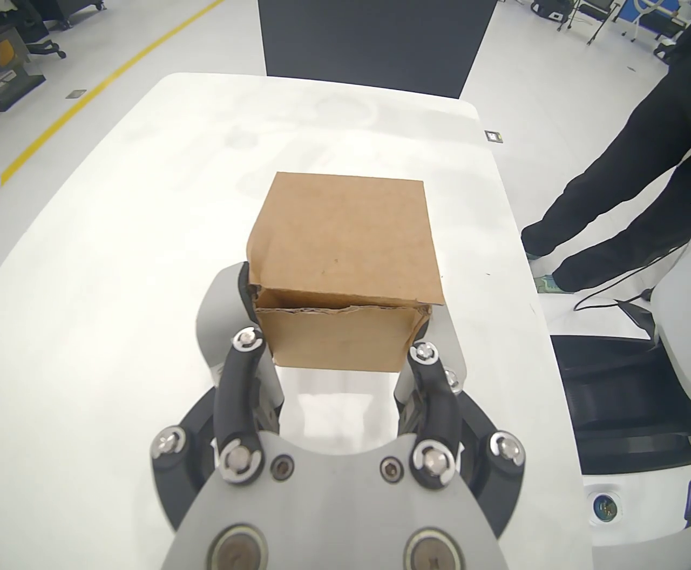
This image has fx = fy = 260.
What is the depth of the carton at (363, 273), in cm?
10.8
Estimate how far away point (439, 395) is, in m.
0.08
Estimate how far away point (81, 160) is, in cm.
129.4
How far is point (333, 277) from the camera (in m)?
0.10
